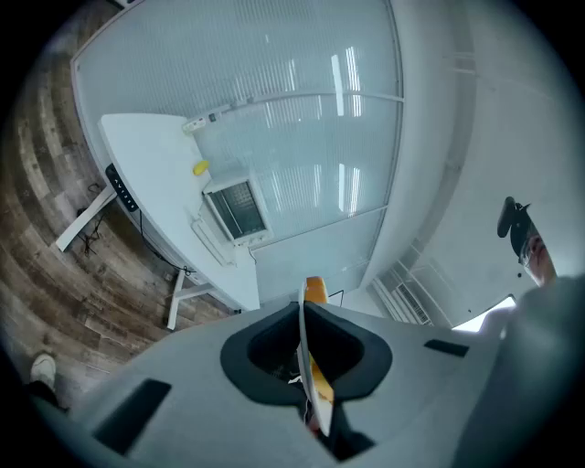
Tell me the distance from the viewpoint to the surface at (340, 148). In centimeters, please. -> 92.3 cm or so.
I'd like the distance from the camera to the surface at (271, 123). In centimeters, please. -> Approximately 71.7 cm.
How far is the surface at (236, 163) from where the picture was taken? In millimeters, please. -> Close to 809 mm.
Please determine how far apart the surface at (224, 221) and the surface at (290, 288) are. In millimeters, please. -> Looks like 1488 mm.
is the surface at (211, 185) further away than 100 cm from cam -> nope
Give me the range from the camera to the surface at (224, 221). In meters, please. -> Maybe 0.763 m.
